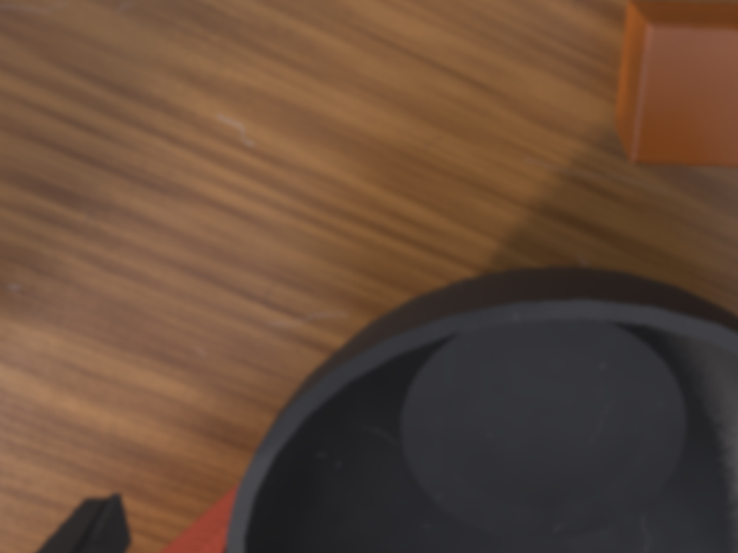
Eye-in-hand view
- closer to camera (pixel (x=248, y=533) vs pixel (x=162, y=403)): pixel (x=248, y=533)
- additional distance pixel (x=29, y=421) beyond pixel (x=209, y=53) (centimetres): 4.5
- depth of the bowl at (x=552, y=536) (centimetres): 19.4
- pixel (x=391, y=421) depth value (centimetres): 18.2
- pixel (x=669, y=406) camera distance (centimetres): 17.5
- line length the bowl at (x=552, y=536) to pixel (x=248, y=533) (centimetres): 7.8
